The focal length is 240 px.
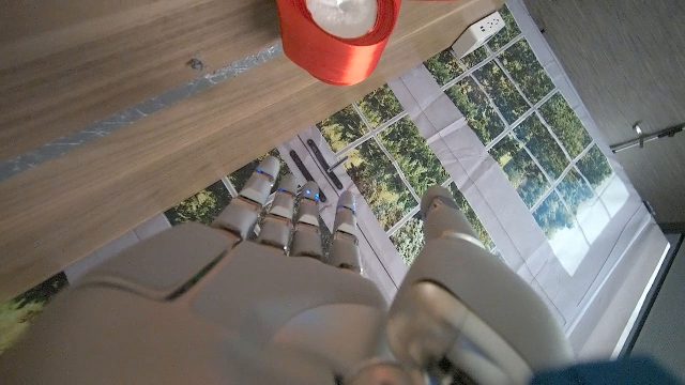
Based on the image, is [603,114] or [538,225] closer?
[538,225]

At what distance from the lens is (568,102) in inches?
31.47

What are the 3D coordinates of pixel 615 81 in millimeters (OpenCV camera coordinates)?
(1541, -630, 1364)

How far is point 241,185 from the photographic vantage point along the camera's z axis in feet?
1.554

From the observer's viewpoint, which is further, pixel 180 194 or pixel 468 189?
pixel 468 189

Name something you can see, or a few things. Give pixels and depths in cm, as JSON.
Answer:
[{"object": "roll", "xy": [339, 31], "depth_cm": 18.9}]

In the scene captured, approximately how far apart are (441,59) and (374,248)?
21.89 inches

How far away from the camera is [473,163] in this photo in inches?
25.18

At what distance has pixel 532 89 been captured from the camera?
30.15 inches

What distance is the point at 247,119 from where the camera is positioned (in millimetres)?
338

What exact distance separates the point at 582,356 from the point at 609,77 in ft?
5.164

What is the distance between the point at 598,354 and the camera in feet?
2.024

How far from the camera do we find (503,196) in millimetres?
642

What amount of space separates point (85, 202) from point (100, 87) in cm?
17.1

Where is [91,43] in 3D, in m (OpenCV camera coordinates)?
(-0.159, -0.091, 0.148)

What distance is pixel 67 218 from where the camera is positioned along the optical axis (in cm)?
27.5

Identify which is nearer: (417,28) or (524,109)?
(417,28)

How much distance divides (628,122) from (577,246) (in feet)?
4.448
